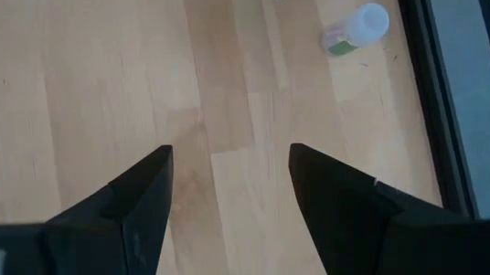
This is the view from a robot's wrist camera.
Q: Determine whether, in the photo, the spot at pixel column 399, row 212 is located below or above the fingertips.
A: below
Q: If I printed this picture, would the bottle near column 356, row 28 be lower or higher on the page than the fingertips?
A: higher
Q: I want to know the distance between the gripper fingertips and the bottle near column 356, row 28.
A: 21.8 centimeters
